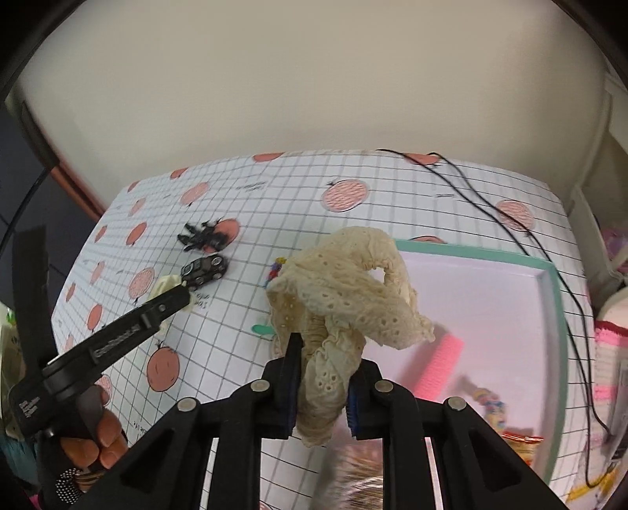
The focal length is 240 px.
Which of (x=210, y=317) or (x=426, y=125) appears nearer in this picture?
(x=210, y=317)

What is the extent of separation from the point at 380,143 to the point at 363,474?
489mm

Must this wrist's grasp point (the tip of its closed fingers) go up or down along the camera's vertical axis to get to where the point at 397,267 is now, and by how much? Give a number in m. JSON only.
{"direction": "up", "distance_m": 0.041}

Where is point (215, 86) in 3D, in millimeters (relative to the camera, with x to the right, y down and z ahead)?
(-214, -396, 352)

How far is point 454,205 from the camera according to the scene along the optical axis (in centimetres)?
28.6

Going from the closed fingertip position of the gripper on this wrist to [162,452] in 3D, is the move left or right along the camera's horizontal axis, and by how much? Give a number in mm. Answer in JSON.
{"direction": "left", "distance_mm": 47}

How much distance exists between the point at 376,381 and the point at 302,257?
0.196 ft

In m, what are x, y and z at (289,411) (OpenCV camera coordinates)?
(-0.009, 0.044, 0.070)

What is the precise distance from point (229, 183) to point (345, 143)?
24.0 centimetres

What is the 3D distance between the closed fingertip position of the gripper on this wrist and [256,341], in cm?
14.7

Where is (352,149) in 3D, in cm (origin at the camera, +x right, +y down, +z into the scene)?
(6.9, -25.0, 42.7)

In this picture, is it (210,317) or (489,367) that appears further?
(210,317)

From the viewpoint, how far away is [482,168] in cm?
30.8

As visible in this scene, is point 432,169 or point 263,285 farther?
point 432,169

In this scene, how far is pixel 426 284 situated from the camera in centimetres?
23.9

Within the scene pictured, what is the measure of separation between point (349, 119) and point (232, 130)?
0.265 m

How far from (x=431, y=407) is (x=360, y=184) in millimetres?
332

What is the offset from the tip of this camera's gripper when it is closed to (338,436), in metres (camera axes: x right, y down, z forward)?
(0.017, 0.109, 0.055)

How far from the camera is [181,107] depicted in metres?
0.404

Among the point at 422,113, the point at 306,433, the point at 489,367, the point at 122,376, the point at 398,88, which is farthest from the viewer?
the point at 422,113

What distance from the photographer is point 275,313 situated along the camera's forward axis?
4.54 inches

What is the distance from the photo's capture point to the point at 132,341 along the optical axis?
0.336ft

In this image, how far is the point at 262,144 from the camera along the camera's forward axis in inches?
18.41

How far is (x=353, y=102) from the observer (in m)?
0.343

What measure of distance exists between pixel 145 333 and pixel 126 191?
0.866m

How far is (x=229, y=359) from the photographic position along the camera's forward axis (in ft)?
0.817

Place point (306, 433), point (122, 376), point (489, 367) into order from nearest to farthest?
point (306, 433)
point (489, 367)
point (122, 376)
